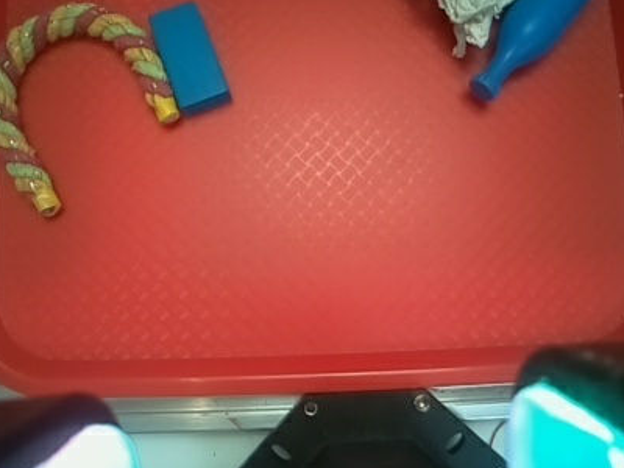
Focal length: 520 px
the light-blue bottle-shaped toy seen at (542, 17) z-depth ... 29.4 cm
the blue block seen at (191, 56) camera depth ... 30.9 cm
depth at the red tray seen at (323, 314) ... 30.1 cm
the point at (166, 85) z distance from camera ... 30.9 cm
the point at (267, 74) distance from viewpoint ... 31.7 cm
camera depth of the point at (543, 298) ... 30.1 cm
est. distance the point at (131, 418) to the red tray seen at (323, 314) ... 13.0 cm
d(the light-blue bottle-shaped toy seen at (542, 17), the blue block seen at (191, 56)) ... 20.9 cm
